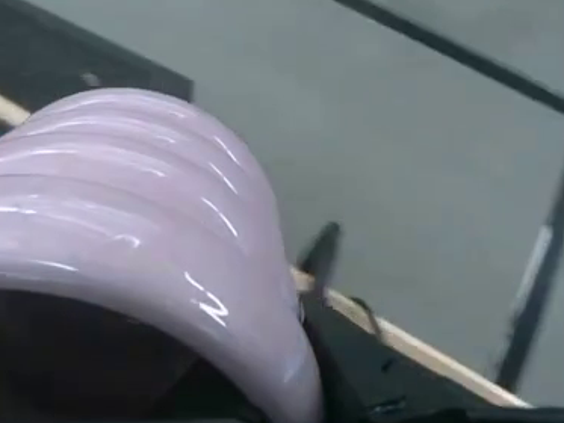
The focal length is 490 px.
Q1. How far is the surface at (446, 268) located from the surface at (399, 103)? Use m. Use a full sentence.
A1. The actual distance between the surface at (446, 268) and the surface at (399, 103) is close to 0.597 m.

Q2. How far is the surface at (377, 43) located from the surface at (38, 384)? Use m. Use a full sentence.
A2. The actual distance between the surface at (377, 43) and the surface at (38, 384) is close to 1.915 m.

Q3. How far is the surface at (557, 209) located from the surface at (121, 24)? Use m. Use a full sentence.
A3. The actual distance between the surface at (557, 209) and the surface at (121, 24) is close to 1.572 m.

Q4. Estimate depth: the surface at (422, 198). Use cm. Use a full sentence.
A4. The surface at (422, 198) lies at roughly 159.8 cm from the camera.

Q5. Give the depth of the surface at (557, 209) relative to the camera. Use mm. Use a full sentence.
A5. The surface at (557, 209) appears at a camera distance of 1679 mm.

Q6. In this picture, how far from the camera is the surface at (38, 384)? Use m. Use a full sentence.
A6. The depth of the surface at (38, 384) is 0.118 m.

